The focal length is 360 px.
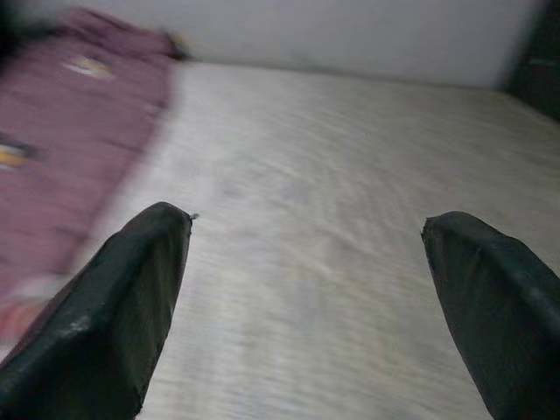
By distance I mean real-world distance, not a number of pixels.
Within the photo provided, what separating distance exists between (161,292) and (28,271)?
45.4 cm

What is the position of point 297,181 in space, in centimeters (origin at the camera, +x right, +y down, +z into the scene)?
(3.6, -5.0, 73.0)

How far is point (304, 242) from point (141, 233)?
1.689 feet

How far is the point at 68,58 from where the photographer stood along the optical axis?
101.8cm

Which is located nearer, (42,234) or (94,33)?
(42,234)

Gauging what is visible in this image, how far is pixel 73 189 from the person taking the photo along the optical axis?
0.595m

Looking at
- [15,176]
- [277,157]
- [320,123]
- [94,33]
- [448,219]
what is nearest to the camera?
[448,219]

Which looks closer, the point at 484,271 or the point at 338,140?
the point at 484,271

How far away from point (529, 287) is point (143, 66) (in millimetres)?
1174

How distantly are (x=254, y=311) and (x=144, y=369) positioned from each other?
1.347 ft

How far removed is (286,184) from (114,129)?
0.406 m

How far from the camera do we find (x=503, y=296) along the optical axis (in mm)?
68

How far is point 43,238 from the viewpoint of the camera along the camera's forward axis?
1.584ft

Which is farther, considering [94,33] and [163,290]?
[94,33]

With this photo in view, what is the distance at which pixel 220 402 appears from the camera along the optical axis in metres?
0.372

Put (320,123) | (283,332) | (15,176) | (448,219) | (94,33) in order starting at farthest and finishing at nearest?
(94,33) → (320,123) → (15,176) → (283,332) → (448,219)

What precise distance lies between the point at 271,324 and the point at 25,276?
301mm

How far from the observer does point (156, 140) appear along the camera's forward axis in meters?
0.818

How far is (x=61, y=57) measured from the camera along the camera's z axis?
1.020 m

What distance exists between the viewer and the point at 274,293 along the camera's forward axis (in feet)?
1.626

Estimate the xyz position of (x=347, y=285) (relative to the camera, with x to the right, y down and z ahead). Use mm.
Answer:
(99, 116, 520)

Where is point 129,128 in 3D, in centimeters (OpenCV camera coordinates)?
(-33.9, -17.6, 80.3)

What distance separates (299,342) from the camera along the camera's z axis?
1.434 ft
